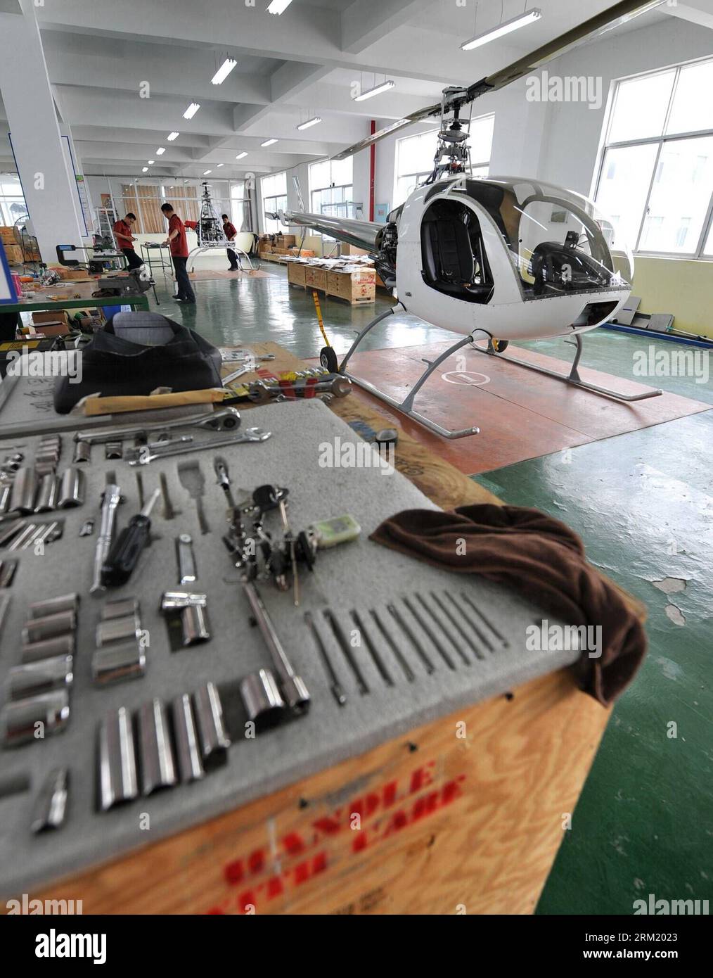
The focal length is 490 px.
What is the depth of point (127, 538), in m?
0.989
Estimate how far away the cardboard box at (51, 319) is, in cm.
479.7
